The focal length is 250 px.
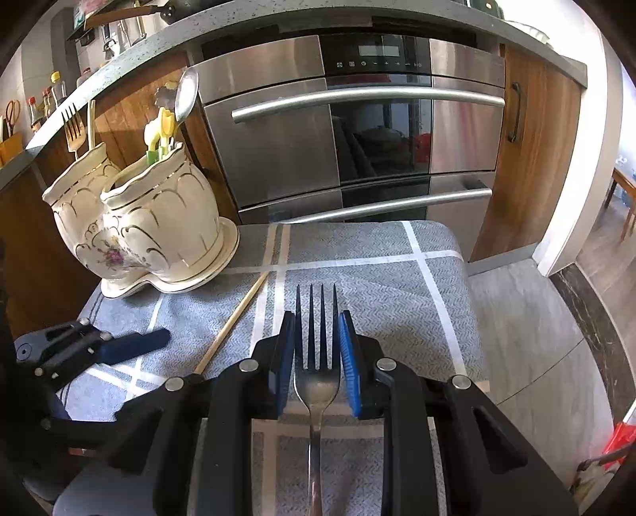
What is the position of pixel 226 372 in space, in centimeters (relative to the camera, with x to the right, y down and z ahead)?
(-3.0, 3.8, 7.4)

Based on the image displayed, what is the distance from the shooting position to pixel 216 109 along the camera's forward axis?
313 millimetres

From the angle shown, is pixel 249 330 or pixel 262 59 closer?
pixel 249 330

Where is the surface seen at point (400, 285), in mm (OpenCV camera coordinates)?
(65, 19, 176)

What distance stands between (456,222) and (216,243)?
1.825ft

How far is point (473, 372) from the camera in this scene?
11.7 cm

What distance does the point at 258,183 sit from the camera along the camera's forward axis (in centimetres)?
42.2

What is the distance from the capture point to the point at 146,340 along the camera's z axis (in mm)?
130

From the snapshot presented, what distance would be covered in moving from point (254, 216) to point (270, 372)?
41.9cm

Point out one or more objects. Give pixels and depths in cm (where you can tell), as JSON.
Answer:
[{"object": "cream floral two-pot holder", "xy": [139, 230], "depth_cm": 13.8}, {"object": "grey checked cloth", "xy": [378, 278], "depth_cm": 18.5}, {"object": "silver fork", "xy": [317, 381], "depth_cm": 11.0}, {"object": "steel oven", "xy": [357, 139], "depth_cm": 38.6}, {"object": "tiled floor", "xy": [536, 337]}]

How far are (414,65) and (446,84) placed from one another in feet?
0.248

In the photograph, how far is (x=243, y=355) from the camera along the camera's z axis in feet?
0.513

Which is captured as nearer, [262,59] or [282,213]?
[262,59]

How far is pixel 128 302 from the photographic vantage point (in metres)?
0.208

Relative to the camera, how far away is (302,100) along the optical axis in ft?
0.960

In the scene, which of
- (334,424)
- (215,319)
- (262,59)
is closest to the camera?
(334,424)

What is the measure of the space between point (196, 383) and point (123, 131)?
0.460 metres

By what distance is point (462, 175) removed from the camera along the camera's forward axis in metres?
0.446
